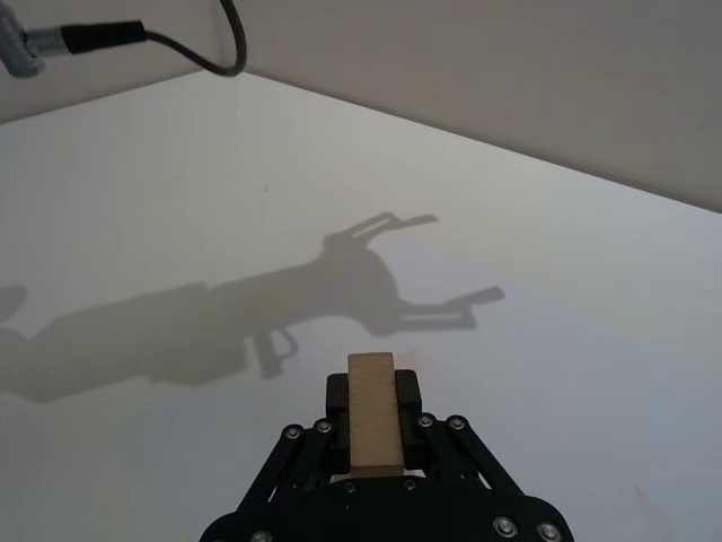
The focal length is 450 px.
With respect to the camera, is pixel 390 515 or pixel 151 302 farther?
pixel 151 302

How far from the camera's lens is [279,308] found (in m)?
0.268

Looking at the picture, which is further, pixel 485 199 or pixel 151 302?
pixel 485 199

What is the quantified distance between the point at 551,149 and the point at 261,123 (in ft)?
0.953

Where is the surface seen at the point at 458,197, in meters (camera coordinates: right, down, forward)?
(0.081, -0.060, 0.357)

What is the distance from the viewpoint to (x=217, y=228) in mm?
331

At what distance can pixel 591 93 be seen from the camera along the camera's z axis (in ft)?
1.166

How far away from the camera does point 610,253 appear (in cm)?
30.1

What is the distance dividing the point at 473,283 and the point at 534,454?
11.2cm

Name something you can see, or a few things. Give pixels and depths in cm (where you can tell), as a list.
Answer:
- stamp (372, 413): 15.0 cm
- dark cable (169, 40)

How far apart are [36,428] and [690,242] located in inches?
16.33

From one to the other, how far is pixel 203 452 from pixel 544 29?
385mm

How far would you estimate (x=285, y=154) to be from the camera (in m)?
0.417

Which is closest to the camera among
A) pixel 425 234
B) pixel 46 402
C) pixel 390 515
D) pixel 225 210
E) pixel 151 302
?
pixel 390 515

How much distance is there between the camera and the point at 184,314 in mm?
268

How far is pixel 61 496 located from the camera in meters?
0.189

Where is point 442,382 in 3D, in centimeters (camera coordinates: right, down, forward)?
(4.2, 5.5, 22.2)

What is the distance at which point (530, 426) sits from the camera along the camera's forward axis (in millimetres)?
203
